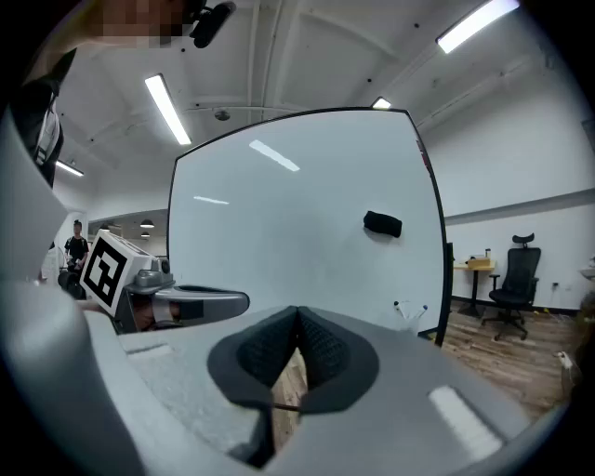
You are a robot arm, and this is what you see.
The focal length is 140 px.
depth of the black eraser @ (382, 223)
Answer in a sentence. I'd say 37.4cm.
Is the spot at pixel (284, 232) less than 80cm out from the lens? Yes.
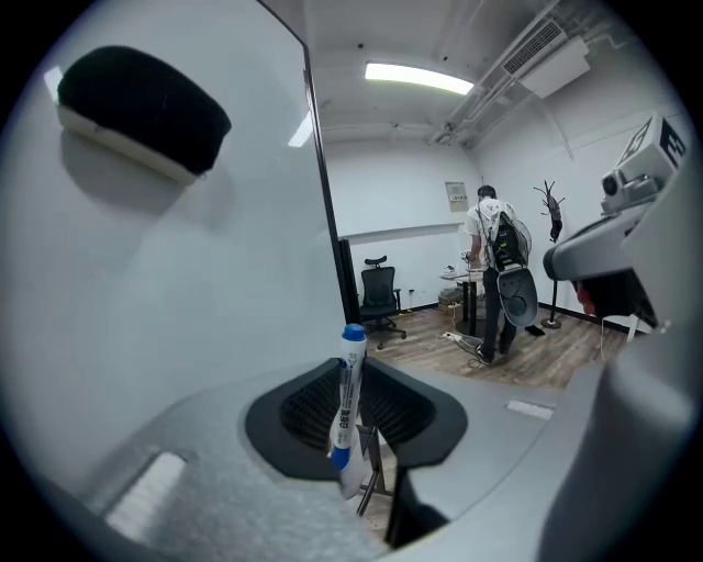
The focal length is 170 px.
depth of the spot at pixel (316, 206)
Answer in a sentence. I'd say 23.7cm.
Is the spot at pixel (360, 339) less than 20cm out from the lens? Yes.
